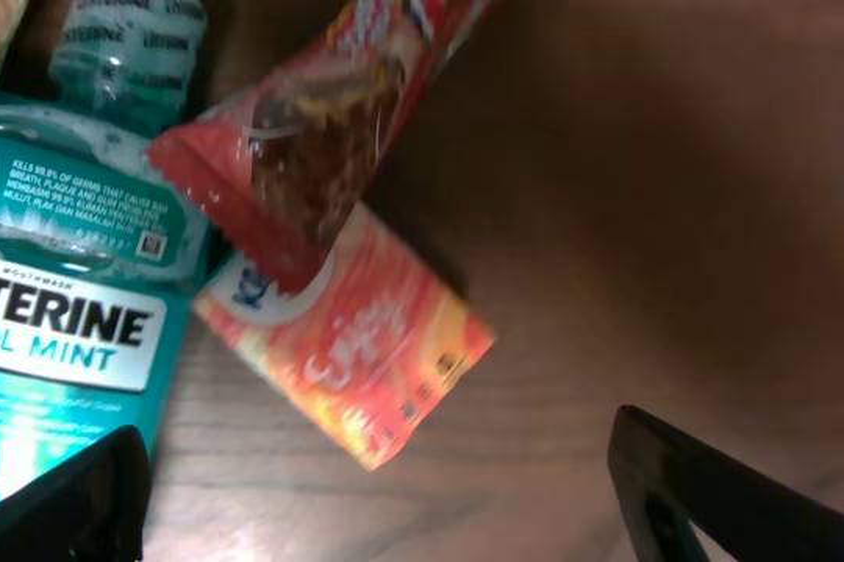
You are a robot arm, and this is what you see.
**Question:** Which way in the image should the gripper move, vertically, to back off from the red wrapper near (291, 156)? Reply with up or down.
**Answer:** down

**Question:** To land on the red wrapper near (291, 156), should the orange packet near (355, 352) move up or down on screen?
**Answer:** up

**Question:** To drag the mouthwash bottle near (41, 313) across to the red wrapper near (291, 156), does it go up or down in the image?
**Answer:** up

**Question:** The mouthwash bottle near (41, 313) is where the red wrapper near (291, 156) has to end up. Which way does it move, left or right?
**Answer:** left

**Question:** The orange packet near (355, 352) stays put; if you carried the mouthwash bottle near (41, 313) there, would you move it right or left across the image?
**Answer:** right

